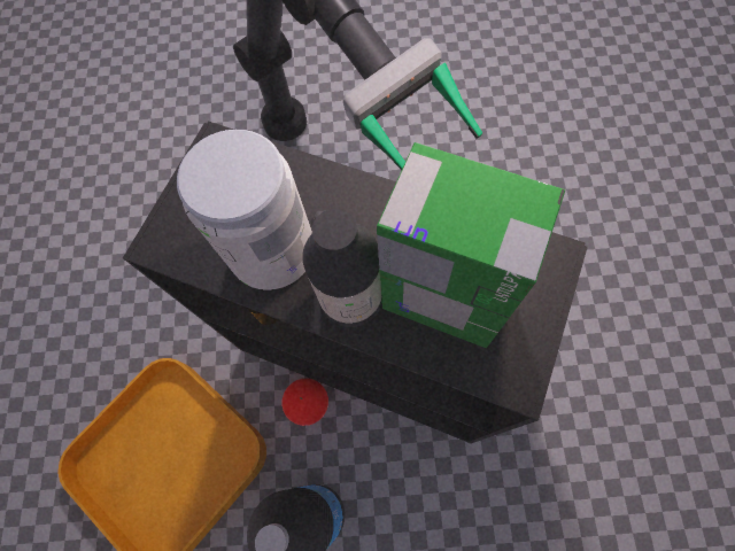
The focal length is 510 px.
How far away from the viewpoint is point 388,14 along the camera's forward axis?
113.4cm

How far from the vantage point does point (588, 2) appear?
3.667ft

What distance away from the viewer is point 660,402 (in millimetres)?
819

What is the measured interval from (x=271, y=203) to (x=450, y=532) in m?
0.626

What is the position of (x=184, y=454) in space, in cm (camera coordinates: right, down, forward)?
(-29.3, 28.6, 82.4)

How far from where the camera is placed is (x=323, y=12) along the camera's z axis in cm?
60.7

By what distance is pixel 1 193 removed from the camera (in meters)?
1.019

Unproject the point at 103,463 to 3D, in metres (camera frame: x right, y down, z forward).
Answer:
(-0.422, 0.301, 0.825)

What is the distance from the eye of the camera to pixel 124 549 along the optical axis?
0.750 meters

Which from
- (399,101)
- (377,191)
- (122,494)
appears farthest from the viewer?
(122,494)

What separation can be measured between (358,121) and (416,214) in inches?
12.98

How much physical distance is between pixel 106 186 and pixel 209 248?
646 millimetres

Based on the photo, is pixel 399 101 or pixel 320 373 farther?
pixel 320 373

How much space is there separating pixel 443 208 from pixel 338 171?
233mm

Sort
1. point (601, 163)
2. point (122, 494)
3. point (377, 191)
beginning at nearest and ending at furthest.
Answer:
point (377, 191) → point (122, 494) → point (601, 163)

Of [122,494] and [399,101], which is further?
[122,494]

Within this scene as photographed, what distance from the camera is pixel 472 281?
32.7 cm

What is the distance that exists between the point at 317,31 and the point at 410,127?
325 millimetres

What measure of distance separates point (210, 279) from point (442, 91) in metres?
0.346

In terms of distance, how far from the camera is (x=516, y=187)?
0.313 m

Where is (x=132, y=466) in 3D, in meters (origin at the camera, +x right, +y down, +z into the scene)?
(-0.374, 0.305, 0.821)

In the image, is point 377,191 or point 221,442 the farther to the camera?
point 221,442

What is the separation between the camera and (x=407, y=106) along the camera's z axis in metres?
1.045
